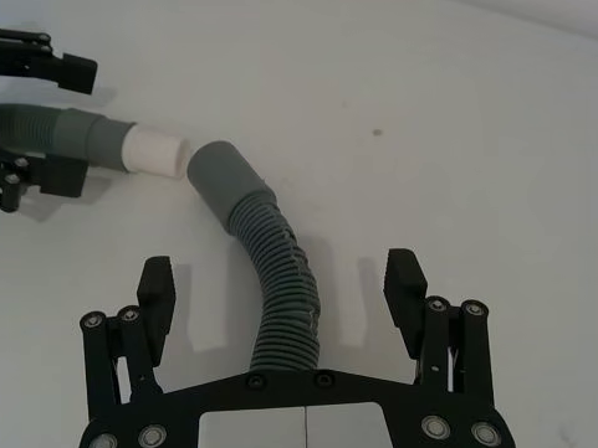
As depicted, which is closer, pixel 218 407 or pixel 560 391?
pixel 218 407

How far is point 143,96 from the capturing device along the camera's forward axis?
0.281m

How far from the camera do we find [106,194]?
0.795ft

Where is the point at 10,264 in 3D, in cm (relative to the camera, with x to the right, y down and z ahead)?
(-13.5, 1.9, 21.8)

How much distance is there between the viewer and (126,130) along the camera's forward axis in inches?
9.21

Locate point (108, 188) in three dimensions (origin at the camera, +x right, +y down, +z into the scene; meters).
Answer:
(-0.098, -0.019, 0.245)

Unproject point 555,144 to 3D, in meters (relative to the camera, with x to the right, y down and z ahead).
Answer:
(0.132, -0.041, 0.261)

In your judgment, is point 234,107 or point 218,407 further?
point 234,107

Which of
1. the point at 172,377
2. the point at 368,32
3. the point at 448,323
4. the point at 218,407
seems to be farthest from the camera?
the point at 368,32

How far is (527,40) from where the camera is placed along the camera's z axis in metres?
0.308

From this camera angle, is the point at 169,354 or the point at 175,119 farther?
the point at 175,119

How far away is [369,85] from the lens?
285 millimetres

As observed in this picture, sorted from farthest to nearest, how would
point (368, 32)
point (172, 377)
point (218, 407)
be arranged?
1. point (368, 32)
2. point (172, 377)
3. point (218, 407)

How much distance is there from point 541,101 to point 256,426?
250 mm

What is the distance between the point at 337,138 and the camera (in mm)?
262

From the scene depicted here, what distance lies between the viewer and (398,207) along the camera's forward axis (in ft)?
0.782

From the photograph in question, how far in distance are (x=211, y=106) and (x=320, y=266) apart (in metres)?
0.118

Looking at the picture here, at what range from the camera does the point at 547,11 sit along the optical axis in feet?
1.065

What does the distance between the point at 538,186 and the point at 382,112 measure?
88 millimetres

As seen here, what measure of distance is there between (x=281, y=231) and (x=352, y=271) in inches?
1.81

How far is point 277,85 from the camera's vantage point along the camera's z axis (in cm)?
28.6

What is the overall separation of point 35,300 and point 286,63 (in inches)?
7.59

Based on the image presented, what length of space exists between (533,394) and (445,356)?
2.99 inches
